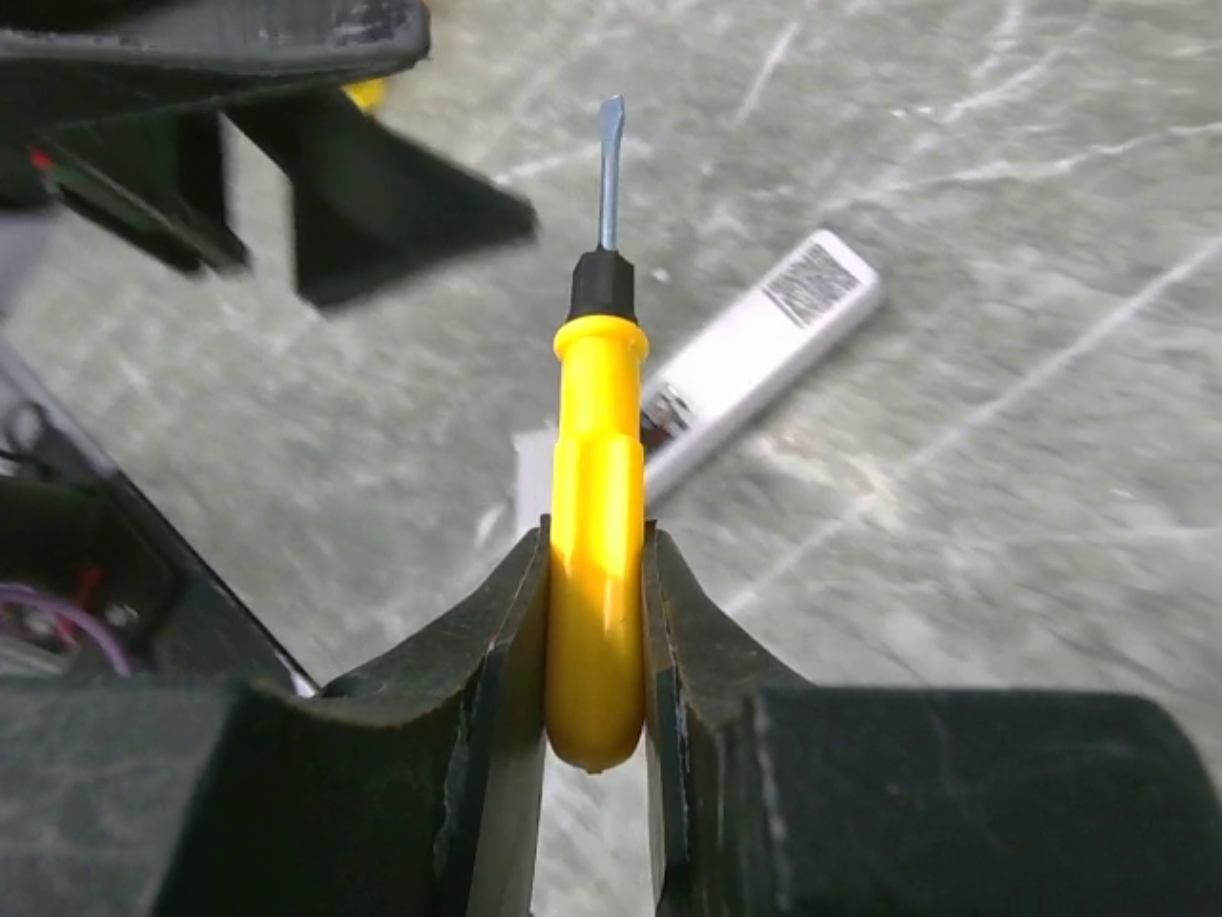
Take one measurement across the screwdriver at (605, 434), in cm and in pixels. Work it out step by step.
Real span: about 1.5 cm
Edges: (558, 433), (639, 435)
Span in the image = sqrt((639 - 558)^2 + (435 - 433)^2) = 81 px
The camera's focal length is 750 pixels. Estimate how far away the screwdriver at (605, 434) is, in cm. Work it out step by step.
Depth = focal length * real span / span in the image = 750 * 1.5 / 81 = 13.9 cm
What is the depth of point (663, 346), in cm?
33.6
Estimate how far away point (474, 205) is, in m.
0.224
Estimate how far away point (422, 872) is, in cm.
4.2
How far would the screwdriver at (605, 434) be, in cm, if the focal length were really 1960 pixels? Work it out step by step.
Depth = focal length * real span / span in the image = 1960 * 1.5 / 81 = 36.3 cm
